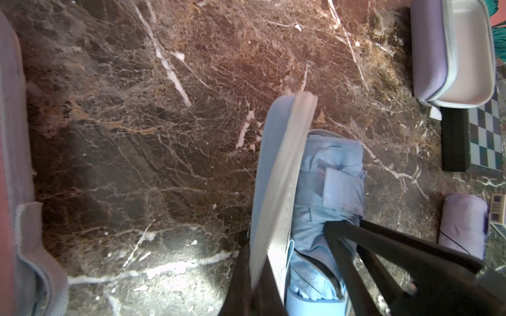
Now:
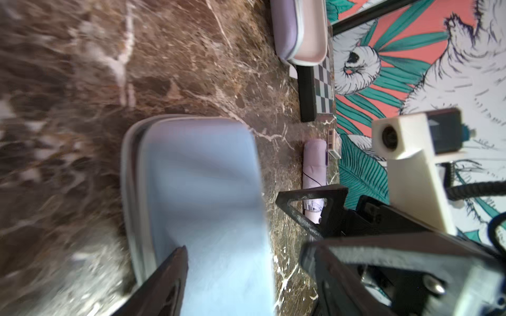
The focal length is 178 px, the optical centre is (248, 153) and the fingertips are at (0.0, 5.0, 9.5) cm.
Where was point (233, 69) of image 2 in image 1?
[367, 106]
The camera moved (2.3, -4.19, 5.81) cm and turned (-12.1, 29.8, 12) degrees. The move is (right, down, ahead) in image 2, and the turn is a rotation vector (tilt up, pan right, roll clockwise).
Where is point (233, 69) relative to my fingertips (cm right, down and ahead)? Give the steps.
Match in image 1: (367, 106)
Lens distortion: small
Corrected for the turn = (367, 106) rotated by (12.1, -29.8, -12) degrees = (251, 61)
Shift in x = 251 − 233 = 18 px
Pixels from centre = 251 − 248 = 3 px
Depth = (focal length × move right − pixels from centre × move ahead) / shift = (178 × 2.3 − 3 × 5.81) / 18 = (409.4 − 17.43) / 18 = 391.97 / 18 = 21.8 cm
Right of the camera ≈ -1.8 cm
Down from the camera ≈ -9.7 cm
Offset = (right, down, depth) − fingertips = (-1.8, -9.7, 21.8) − (0.0, 5.0, 9.5) = (-1.8, -14.7, 12.3) cm
Is that point where the fingertips would close? no
